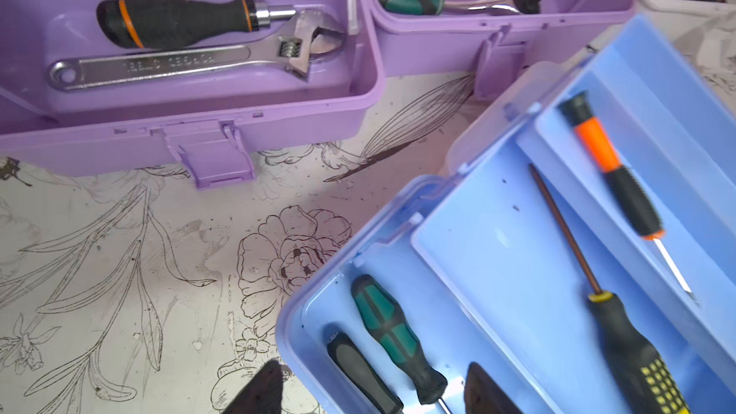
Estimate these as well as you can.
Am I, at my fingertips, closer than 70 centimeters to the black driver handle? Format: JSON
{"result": true}
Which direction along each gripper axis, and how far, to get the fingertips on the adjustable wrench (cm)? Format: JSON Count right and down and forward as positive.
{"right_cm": -17.2, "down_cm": -9.2, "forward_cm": 22.0}
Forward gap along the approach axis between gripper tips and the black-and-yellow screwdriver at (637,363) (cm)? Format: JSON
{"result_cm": 5.4}
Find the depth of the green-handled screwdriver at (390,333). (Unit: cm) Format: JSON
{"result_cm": 20.9}
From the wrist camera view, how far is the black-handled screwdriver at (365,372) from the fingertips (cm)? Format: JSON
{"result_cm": 13.3}
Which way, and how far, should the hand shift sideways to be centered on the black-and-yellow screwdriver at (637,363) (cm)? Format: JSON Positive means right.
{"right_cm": 16.1}
